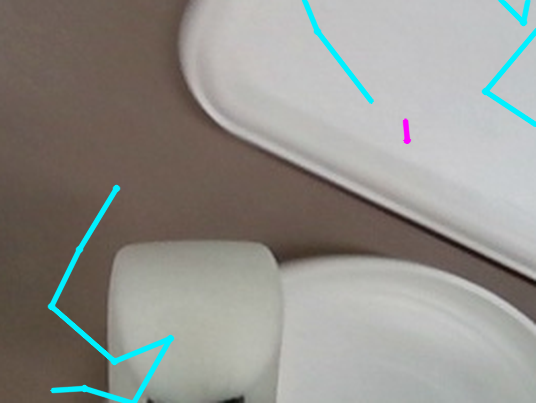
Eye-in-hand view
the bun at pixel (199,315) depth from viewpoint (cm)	16
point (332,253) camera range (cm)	30
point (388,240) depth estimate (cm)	31
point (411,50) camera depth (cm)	30
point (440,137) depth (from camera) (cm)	30
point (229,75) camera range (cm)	30
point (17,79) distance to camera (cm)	30
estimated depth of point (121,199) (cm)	30
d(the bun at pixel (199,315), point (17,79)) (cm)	18
